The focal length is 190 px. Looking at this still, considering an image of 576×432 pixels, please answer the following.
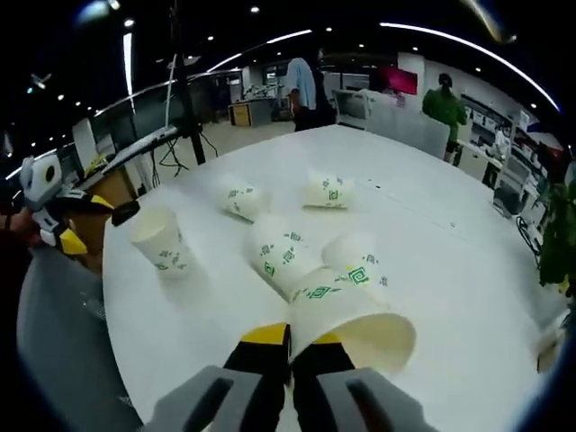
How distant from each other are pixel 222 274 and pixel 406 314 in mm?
249

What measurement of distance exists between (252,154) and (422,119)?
82.2 centimetres

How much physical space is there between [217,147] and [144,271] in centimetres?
342.9

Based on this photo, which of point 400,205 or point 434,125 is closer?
point 400,205

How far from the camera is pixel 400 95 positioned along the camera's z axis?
1.77 meters

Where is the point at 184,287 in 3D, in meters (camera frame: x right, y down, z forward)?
(-0.144, 0.079, 0.227)

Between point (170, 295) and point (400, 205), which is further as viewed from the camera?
point (400, 205)

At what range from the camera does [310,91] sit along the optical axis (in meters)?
1.38

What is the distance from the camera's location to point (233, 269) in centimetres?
25.2

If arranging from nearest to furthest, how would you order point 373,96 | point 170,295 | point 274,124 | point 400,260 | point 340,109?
1. point 170,295
2. point 400,260
3. point 373,96
4. point 340,109
5. point 274,124

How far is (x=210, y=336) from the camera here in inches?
7.06

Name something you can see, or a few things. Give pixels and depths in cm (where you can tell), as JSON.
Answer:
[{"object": "tilted cup", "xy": [346, 315], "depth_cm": 7.5}, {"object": "long cup", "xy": [283, 256]}]

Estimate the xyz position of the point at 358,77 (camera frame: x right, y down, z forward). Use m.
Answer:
(1.745, -3.803, 3.314)

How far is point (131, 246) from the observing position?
29.1 cm

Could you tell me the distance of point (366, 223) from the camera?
313 mm

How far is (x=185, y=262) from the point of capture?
0.819 feet

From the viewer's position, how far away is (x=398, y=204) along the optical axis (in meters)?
0.35

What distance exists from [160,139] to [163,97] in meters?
5.76
